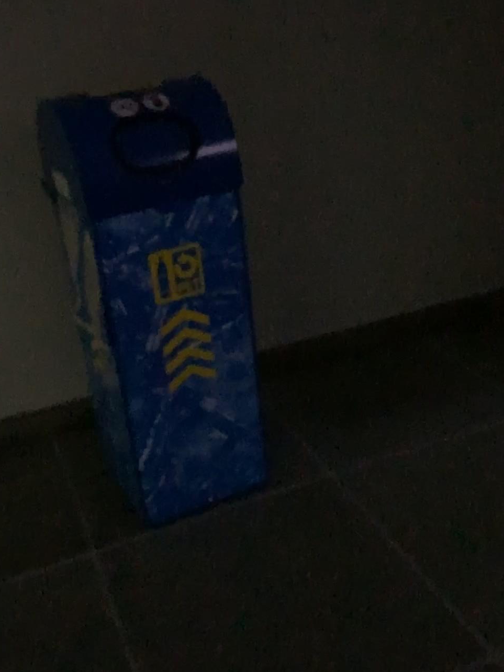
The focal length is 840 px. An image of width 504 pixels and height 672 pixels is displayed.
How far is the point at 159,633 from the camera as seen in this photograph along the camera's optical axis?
186 cm

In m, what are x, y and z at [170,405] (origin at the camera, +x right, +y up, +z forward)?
(-0.20, -0.17, 2.09)

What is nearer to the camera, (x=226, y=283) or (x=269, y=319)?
(x=226, y=283)

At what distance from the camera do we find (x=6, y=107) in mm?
2333

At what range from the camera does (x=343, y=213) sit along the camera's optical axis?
9.36ft

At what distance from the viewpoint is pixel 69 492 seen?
7.85ft

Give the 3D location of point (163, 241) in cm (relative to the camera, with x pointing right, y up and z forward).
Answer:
(-20, 22, 192)

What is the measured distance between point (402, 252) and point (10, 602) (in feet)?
5.77

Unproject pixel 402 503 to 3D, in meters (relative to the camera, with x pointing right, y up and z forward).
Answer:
(0.39, -0.44, 2.19)

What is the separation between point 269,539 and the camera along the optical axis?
212cm

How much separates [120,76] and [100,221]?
751mm

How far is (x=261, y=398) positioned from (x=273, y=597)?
901 millimetres

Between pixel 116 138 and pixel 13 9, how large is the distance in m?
0.71

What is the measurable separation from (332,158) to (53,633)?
1.68m

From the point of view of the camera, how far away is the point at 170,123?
1877 mm

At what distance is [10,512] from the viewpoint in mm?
2331

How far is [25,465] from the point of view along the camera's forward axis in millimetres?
2535

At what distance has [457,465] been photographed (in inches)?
91.9

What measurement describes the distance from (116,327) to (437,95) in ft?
4.92
